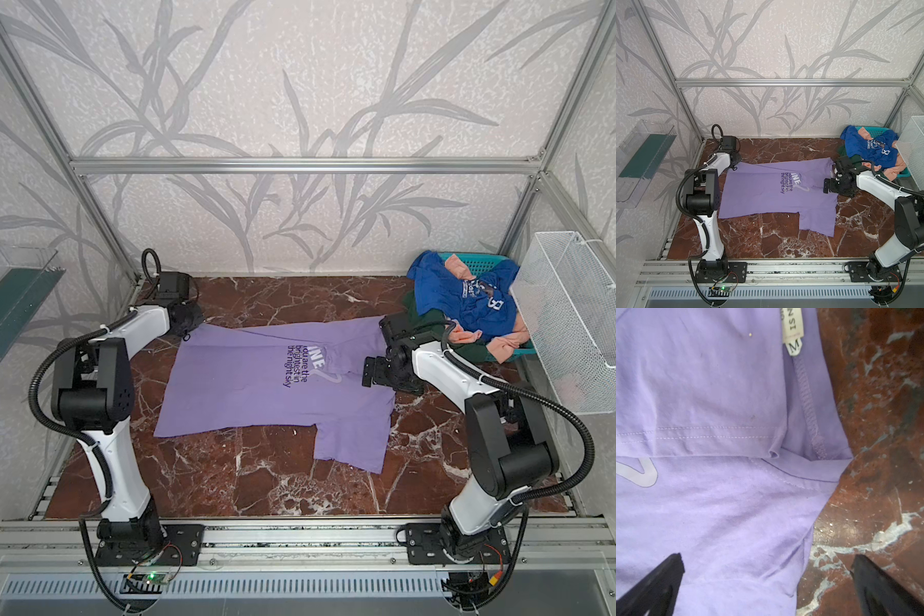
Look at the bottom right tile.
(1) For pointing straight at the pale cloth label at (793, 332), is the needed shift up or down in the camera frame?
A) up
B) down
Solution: A
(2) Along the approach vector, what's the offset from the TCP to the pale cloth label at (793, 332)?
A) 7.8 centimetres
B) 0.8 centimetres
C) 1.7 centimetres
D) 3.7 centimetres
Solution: A
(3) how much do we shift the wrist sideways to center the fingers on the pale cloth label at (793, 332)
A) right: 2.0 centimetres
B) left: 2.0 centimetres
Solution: A
